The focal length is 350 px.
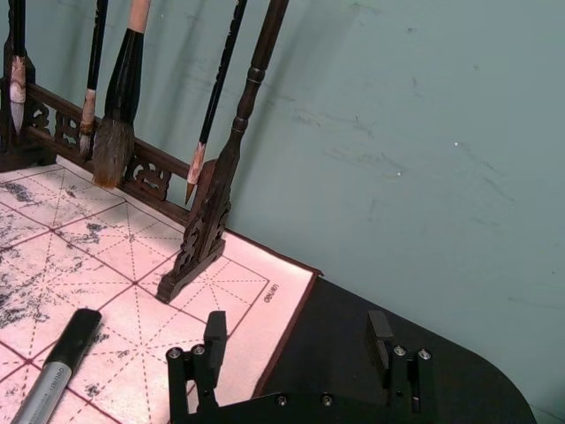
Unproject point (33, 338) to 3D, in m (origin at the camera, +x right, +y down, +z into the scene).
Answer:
(-0.172, 0.088, 0.239)

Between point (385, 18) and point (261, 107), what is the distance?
151 mm

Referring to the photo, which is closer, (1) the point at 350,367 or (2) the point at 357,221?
(1) the point at 350,367

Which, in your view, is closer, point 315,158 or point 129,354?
point 129,354

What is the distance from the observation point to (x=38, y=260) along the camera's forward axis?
296 mm

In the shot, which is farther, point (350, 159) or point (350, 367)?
point (350, 159)

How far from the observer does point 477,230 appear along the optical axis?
0.371 m

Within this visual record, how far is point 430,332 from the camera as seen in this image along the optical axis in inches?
15.59

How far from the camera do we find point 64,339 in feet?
0.752

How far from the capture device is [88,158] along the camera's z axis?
0.347 meters

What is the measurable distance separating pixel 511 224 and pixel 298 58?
28.2cm

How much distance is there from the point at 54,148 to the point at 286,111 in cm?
24.7

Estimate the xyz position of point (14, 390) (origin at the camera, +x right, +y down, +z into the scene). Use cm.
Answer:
(-16.1, 10.9, 20.9)

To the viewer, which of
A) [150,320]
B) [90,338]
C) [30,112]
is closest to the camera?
[90,338]

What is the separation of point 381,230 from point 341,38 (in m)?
0.210

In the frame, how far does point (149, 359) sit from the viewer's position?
25.6 centimetres

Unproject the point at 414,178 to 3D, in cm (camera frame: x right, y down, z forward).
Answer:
(14.3, -3.6, 37.1)

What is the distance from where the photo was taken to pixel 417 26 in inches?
12.77

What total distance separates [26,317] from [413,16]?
0.410 metres

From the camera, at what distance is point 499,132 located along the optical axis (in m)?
0.335

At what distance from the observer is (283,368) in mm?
290

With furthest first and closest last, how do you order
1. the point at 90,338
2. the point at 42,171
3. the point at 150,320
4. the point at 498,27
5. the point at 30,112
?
the point at 42,171 > the point at 30,112 > the point at 498,27 > the point at 150,320 > the point at 90,338

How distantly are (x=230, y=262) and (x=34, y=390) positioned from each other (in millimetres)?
211
